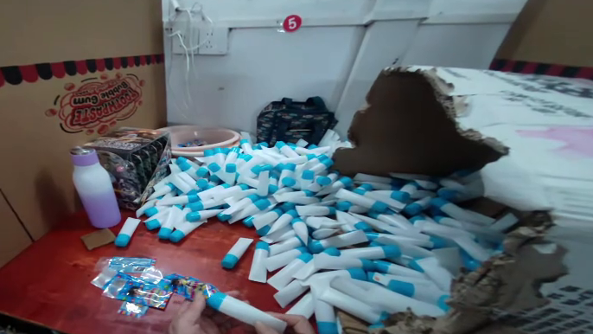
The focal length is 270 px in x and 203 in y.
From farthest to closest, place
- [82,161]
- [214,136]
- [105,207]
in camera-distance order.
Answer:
[214,136], [105,207], [82,161]

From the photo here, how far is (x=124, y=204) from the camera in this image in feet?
1.893

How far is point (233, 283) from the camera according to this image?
458mm

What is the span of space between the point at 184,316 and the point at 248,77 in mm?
913

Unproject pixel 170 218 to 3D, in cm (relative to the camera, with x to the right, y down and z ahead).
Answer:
(-27.3, 14.9, 55.6)

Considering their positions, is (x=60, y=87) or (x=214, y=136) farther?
(x=214, y=136)

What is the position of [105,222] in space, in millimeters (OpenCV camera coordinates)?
(-414, 159, 502)

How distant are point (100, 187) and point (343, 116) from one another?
0.774 metres

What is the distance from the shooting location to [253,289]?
45.8 centimetres

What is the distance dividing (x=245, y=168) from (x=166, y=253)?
35.4cm

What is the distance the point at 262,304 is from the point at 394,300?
0.635 ft

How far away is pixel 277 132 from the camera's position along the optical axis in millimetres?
894

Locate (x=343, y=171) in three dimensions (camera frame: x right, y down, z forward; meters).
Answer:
(0.117, 0.018, 0.839)

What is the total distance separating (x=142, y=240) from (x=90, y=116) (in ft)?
1.325

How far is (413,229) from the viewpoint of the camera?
25.93 inches

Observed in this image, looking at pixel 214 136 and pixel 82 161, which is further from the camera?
pixel 214 136

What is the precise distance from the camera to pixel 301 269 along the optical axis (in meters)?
0.499

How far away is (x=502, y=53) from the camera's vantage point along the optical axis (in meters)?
0.903

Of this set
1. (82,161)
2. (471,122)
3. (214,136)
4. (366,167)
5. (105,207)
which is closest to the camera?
(471,122)

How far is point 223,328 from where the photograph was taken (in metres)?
0.329

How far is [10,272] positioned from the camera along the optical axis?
0.344 metres

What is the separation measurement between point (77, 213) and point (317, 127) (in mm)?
738

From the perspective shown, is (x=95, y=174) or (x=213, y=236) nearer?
(x=95, y=174)
